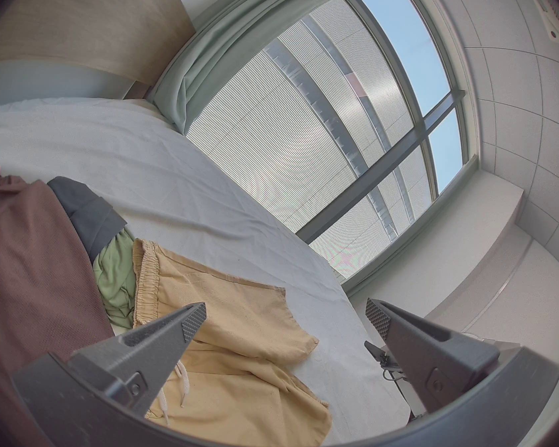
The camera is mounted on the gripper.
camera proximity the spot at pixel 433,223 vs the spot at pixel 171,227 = spot at pixel 171,227
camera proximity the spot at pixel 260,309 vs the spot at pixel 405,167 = spot at pixel 260,309
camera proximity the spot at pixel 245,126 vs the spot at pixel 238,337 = spot at pixel 238,337
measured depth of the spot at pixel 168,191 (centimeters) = 44
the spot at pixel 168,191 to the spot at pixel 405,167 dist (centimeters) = 192
